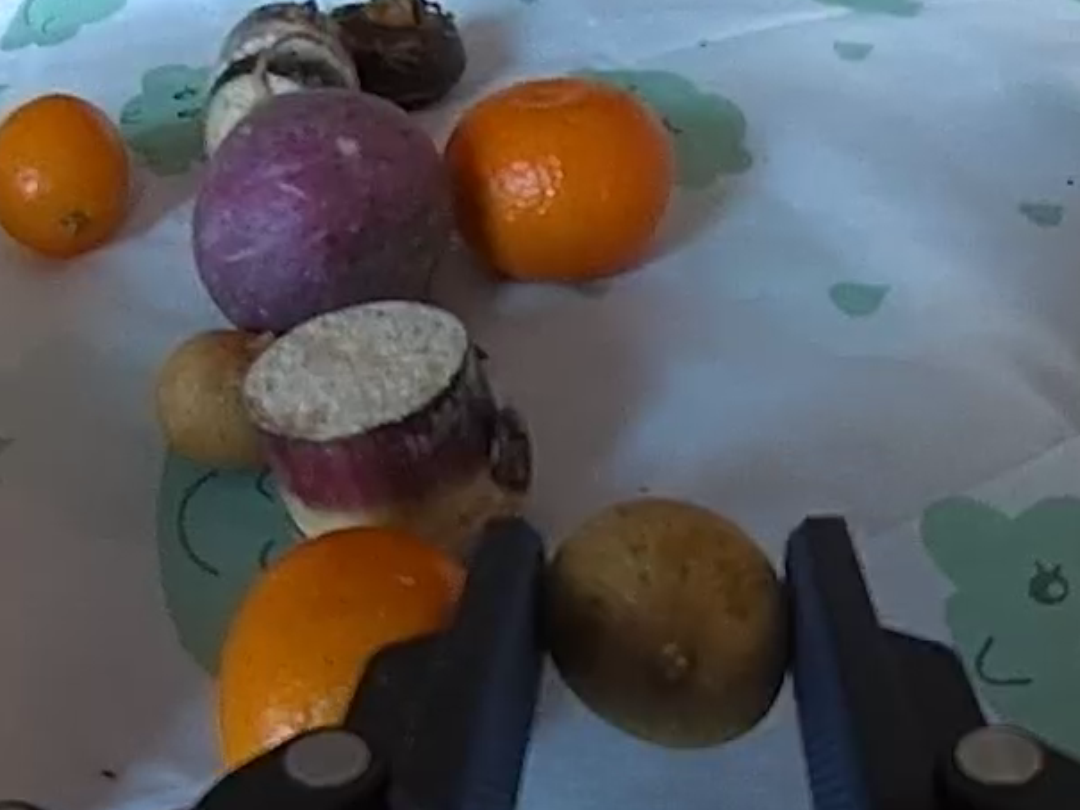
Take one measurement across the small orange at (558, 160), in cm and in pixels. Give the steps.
Actual size ≈ 4.2 cm
Endpoints: (558, 77), (558, 281)
Apparent size = 281 − 77 = 204 px
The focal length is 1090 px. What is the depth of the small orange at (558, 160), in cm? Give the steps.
Depth = focal length × actual size / apparent size = 1090 × 4.2 / 204 = 22.4 cm
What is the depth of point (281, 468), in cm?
14.6
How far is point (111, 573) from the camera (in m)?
0.157
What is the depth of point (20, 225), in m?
0.216
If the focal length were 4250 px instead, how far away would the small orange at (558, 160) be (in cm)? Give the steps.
Depth = focal length × actual size / apparent size = 4250 × 4.2 / 204 = 87.5 cm
